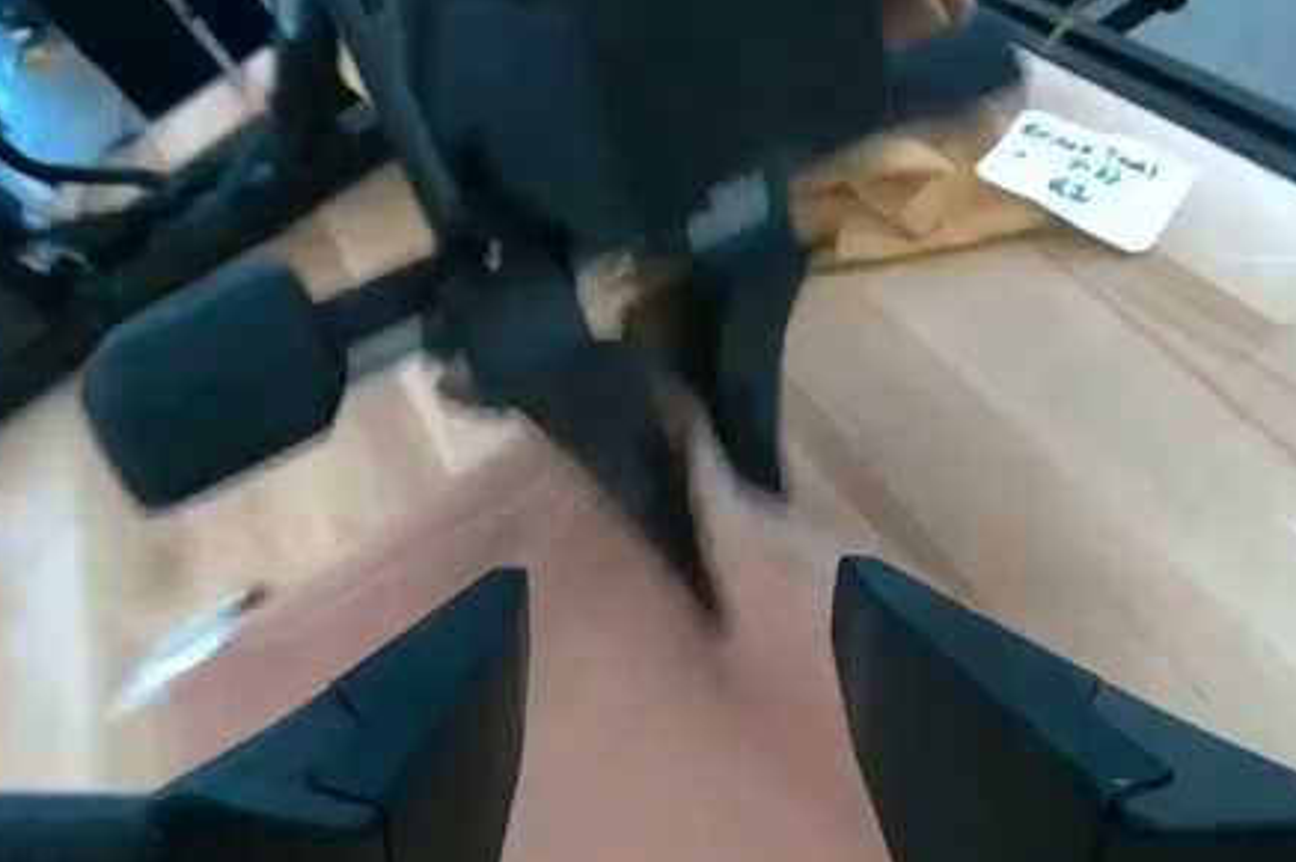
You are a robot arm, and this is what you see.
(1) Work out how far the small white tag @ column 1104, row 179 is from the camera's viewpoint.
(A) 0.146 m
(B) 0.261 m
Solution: (B)
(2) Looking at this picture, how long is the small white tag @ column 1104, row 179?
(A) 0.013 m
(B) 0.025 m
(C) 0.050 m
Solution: (C)
